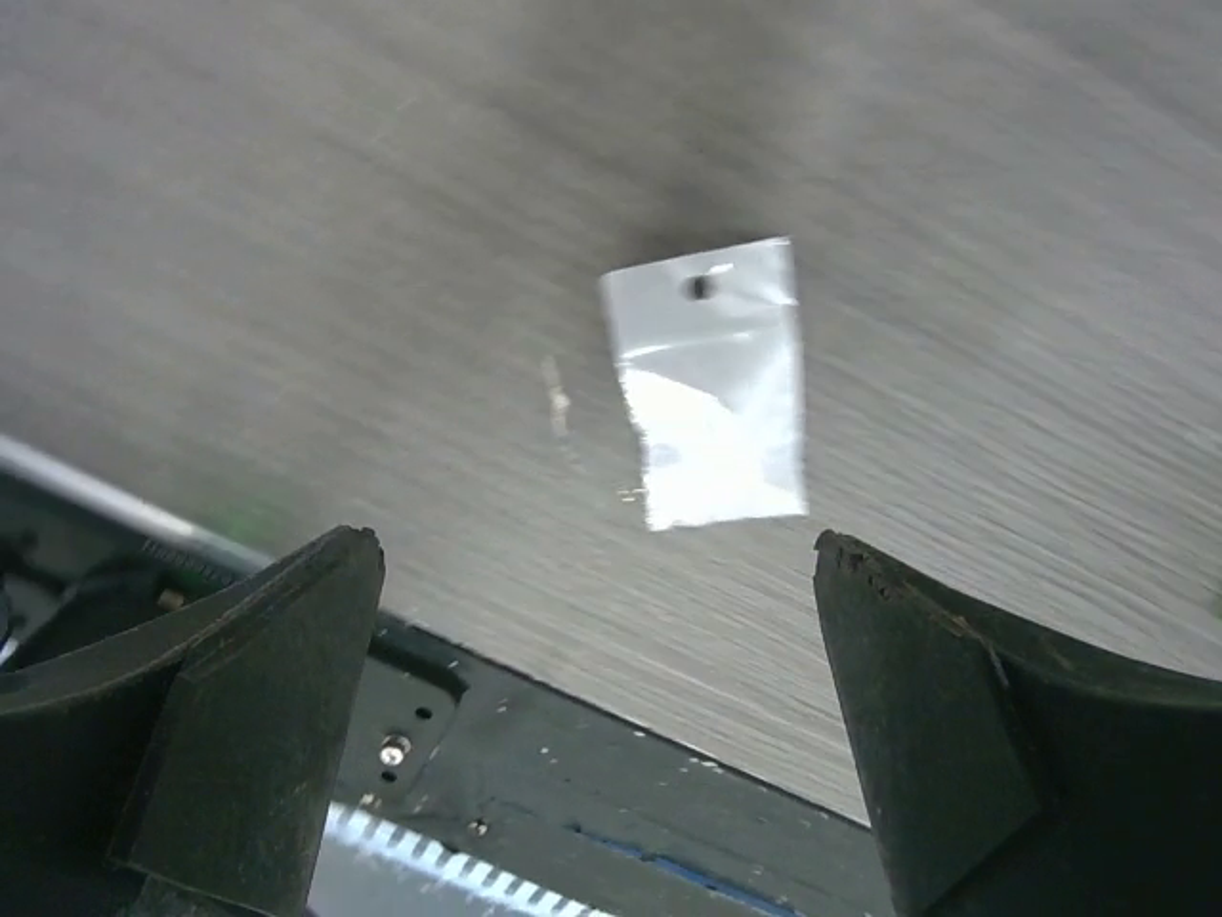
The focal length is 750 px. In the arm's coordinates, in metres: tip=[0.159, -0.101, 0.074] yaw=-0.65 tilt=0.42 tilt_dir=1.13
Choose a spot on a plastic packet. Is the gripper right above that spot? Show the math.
Plastic packet: pixel (707, 342)
Going straight down, the gripper lands at: (619, 421)
Gap right in the image ~ 0.023 m
Gap up in the image ~ 0.024 m
Image right, in the arm's axes = (cos(yaw), sin(yaw)) = (cos(-0.65), sin(-0.65)) = (0.796, -0.605)
Image up, in the arm's axes = (-sin(yaw), cos(yaw)) = (0.605, 0.796)
Move = gap right * image right + gap up * image up = 0.023 * (0.796, -0.605) + 0.024 * (0.605, 0.796) = (0.033, 0.005) m
Target = tip + move = (0.159, -0.101) + (0.033, 0.005) = (0.192, -0.096) m
Length of the move = sqrt(0.033**2 + 0.005**2) = 0.033 m
Lined up (within 0.02 m)? 0.033 >= 0.02, so no
